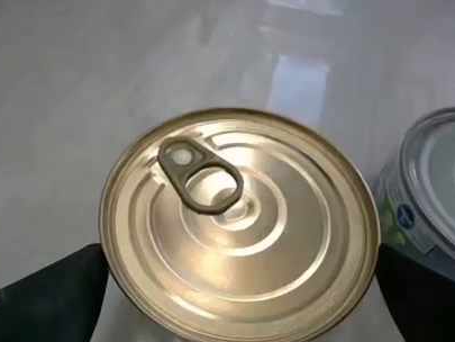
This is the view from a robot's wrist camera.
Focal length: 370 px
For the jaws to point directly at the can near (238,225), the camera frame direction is up.
